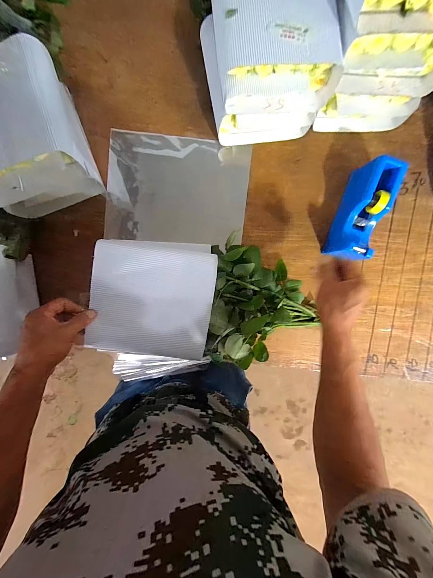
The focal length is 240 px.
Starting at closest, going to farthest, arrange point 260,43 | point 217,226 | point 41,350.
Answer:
point 41,350 → point 260,43 → point 217,226

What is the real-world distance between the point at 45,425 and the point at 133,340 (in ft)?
4.095

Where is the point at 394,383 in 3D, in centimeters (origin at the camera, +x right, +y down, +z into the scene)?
(97.2, 51.5, 129.5)

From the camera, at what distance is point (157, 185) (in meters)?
0.658

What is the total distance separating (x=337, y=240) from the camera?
500mm

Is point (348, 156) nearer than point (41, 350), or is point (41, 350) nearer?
point (41, 350)

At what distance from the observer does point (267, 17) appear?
359 mm

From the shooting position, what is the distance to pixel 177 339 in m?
0.445

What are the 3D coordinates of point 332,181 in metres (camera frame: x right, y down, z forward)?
(0.264, -0.244, 0.538)

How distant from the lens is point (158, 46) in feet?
1.679

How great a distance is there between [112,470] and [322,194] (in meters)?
0.618

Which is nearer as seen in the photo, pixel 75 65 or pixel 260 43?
pixel 260 43

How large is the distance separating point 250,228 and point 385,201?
0.877ft

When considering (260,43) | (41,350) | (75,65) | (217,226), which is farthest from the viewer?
(217,226)

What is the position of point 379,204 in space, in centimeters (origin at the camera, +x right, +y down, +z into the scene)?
(31.8, -16.5, 46.1)

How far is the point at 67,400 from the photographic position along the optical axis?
1283mm

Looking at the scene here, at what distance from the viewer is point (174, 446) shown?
11.23 inches

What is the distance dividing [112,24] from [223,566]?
0.844 metres

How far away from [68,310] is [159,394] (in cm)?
21.5

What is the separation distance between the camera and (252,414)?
1335mm

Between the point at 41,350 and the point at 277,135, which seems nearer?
the point at 41,350

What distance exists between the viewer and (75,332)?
364mm

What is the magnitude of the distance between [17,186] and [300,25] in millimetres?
536
